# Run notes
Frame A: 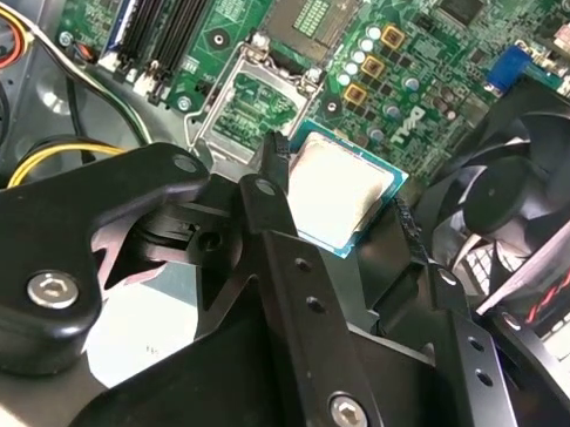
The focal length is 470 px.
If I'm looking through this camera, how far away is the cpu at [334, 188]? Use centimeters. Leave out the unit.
14.5
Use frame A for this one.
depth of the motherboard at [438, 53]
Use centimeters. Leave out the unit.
26.1
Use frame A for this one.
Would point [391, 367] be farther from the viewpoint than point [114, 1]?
No
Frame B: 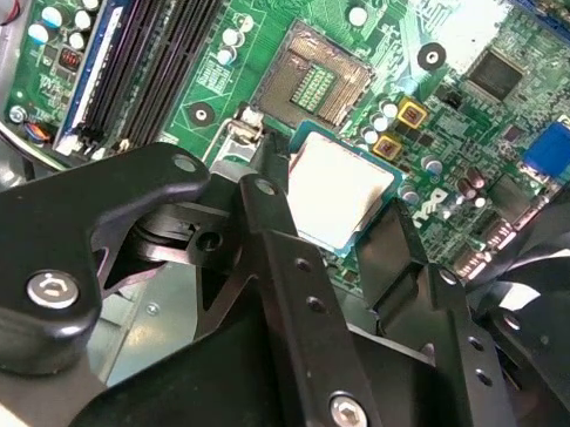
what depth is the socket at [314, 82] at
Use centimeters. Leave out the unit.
20.7
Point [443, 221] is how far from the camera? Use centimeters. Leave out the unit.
24.3
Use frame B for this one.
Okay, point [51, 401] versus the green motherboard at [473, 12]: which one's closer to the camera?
point [51, 401]
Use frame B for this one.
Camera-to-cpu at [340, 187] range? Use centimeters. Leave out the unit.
14.7
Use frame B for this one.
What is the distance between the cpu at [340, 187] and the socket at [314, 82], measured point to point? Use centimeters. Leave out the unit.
7.8
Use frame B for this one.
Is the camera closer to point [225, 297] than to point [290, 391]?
No
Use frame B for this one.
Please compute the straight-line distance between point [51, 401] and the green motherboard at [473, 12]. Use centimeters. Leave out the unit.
20.2
